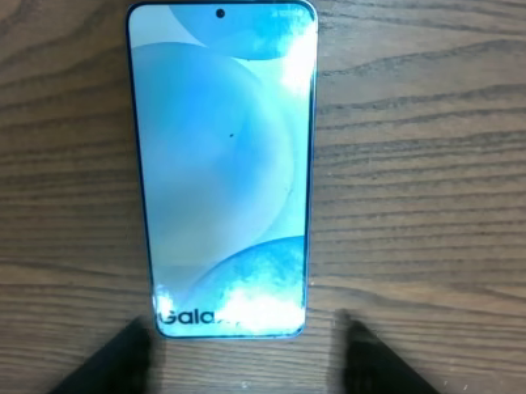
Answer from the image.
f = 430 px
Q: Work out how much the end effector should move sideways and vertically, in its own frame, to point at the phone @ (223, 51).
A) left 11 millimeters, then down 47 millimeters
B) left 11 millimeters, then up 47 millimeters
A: B)
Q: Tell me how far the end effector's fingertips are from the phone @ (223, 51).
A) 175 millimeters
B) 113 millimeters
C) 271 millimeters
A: B)
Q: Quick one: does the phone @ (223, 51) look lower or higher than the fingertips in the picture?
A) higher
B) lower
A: A)
